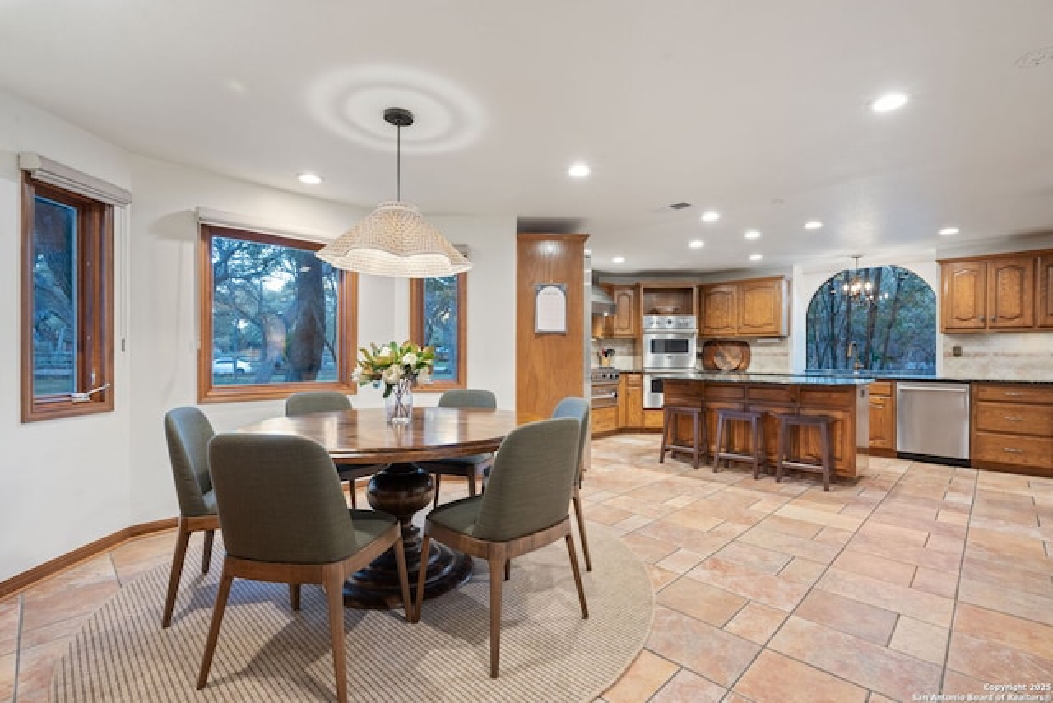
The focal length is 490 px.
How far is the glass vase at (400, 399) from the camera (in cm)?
259.8
